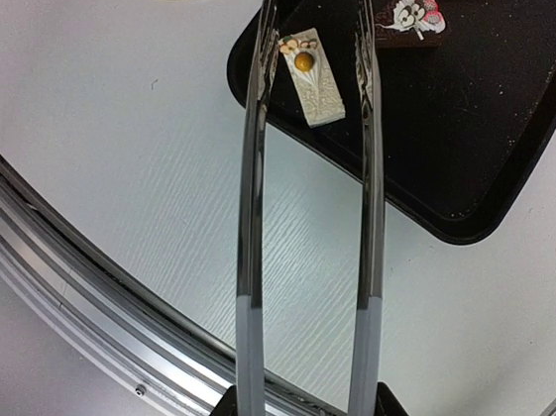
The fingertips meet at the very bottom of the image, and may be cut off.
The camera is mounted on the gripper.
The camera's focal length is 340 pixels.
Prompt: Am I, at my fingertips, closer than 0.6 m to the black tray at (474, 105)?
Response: yes

